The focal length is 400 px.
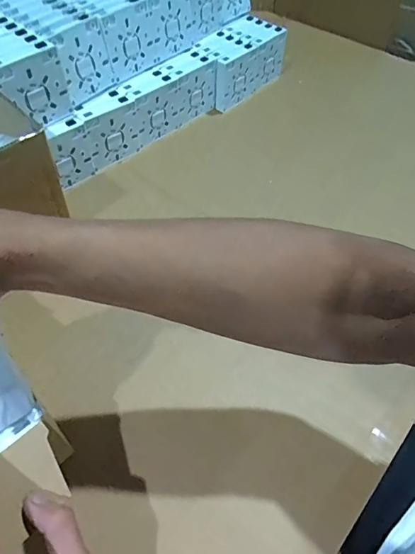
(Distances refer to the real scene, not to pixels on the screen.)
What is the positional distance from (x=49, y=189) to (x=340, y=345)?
368mm

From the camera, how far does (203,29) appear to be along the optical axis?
2.227 feet

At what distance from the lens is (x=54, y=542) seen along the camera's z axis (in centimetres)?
24.8

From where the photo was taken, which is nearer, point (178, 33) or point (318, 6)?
point (178, 33)

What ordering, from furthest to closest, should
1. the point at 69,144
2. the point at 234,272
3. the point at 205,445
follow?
the point at 69,144
the point at 205,445
the point at 234,272

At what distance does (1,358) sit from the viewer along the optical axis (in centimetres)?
27.0

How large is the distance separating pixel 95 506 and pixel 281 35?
0.77 m

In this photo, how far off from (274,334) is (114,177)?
0.44 metres

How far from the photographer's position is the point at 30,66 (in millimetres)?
466

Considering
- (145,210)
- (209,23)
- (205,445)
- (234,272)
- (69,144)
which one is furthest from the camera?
(209,23)

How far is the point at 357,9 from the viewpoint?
86.1cm

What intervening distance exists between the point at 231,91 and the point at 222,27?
11.6 centimetres

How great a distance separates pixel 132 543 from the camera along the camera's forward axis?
326 millimetres

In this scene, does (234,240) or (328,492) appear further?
(328,492)

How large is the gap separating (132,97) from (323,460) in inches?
20.46

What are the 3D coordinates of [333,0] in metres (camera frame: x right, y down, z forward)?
(0.275, -0.601, 0.878)

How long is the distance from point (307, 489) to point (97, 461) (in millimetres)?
188

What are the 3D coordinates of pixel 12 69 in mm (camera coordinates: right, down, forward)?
(-219, -234, 454)

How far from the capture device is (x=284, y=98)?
30.14 inches

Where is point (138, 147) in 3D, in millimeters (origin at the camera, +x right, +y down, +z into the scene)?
(-109, -204, 636)

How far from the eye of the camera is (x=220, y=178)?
0.61 m

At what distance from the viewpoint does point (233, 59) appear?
658 mm
